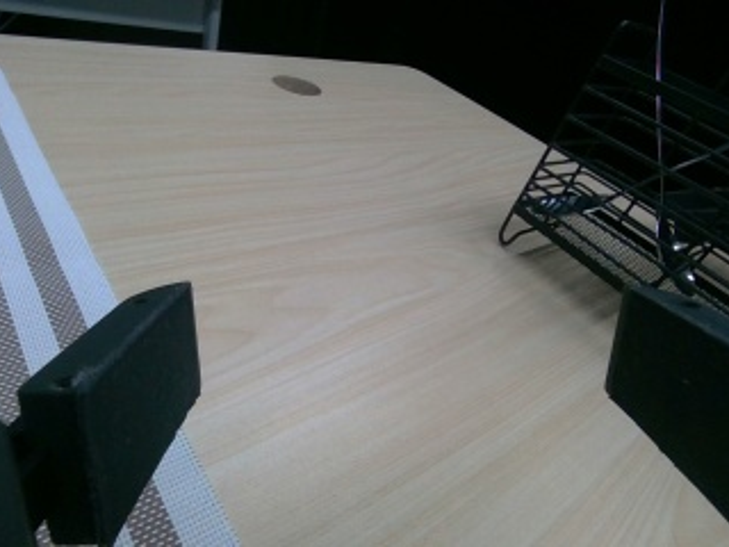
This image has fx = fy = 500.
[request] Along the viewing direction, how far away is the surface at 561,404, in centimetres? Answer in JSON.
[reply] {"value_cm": 23.7}
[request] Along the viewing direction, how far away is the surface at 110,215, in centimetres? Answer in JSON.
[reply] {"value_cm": 25.2}
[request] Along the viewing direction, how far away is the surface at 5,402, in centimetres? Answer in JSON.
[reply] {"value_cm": 16.1}
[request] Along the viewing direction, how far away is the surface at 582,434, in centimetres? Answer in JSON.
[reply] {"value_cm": 22.6}
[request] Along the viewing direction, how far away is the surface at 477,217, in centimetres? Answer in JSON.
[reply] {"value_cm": 37.0}
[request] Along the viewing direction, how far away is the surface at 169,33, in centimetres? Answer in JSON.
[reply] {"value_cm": 223.1}
